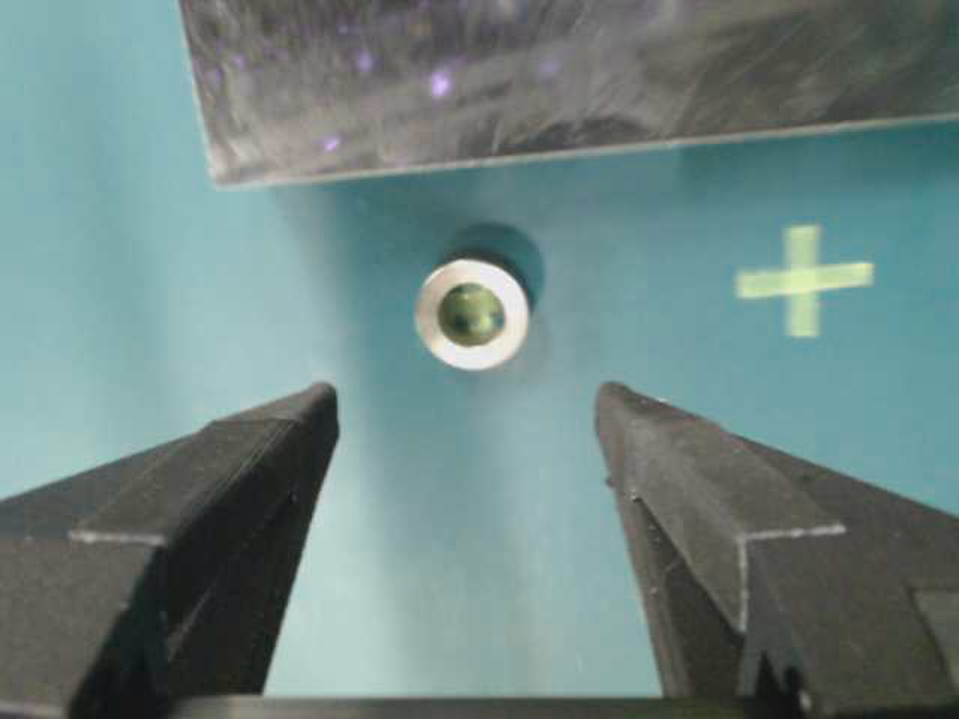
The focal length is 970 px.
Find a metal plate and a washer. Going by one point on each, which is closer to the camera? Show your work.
Metal plate: at (570, 77), depth ≈ 17.7 cm
Washer: at (472, 313), depth ≈ 22.0 cm
Depths: 17.7 < 22.0
Closer to the camera: metal plate
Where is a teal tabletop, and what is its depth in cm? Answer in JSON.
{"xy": [451, 601], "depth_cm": 24.9}
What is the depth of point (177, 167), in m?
0.216
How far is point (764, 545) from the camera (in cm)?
8.9
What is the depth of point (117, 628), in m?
0.081
